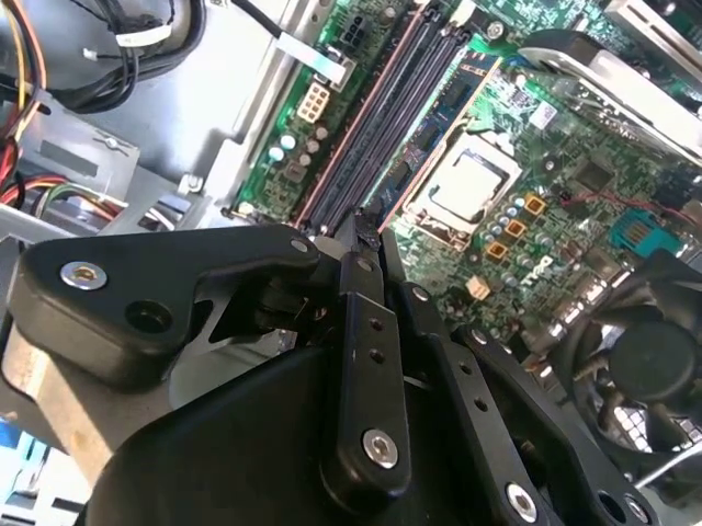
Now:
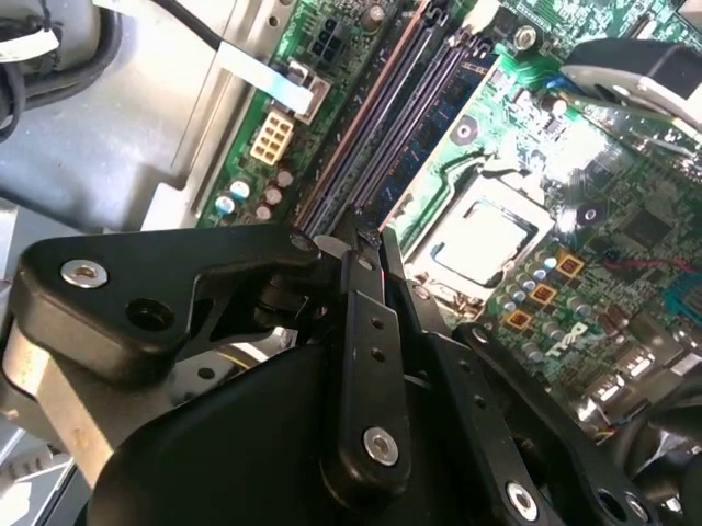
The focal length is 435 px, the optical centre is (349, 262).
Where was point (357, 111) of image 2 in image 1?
[375, 81]
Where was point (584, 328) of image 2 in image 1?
[550, 260]
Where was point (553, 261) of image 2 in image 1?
[522, 201]
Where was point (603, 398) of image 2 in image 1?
[567, 320]
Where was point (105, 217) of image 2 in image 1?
[180, 167]
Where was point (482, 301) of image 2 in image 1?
[468, 235]
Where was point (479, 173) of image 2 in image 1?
[464, 131]
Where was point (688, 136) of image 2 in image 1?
[590, 90]
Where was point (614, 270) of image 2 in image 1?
[570, 209]
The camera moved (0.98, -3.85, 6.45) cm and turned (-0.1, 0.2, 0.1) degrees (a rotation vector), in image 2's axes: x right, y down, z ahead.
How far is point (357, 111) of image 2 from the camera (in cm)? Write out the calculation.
Same point in image 1: (375, 81)
Lens distortion: small
Corrected for the turn = (375, 81) rotated by (0.1, -0.2, -0.1) degrees = (373, 80)
Parallax in y = 80 - 111 = -31 px
Pixels from centre = 80 - 262 = -182 px
Depth = (focal length × move down - pixels from centre × move ahead) / parallax = (435 × (-3.85) - (-182) × 6.45) / (-31) = (-1674.75 - (-1173.9)) / (-31) = -500.85 / (-31) = 16.2 cm
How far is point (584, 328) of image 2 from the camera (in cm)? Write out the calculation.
Same point in image 1: (550, 260)
Lens distortion: small
Corrected for the turn = (550, 260) rotated by (0.1, -0.2, -0.1) degrees = (548, 259)
Parallax in y = 259 - 328 = -69 px
Pixels from centre = 259 - 262 = -3 px
Depth = (focal length × move down - pixels from centre × move ahead) / parallax = (435 × (-3.85) - (-3) × 6.45) / (-69) = (-1674.75 - (-19.35)) / (-69) = -1655.4 / (-69) = 24.0 cm
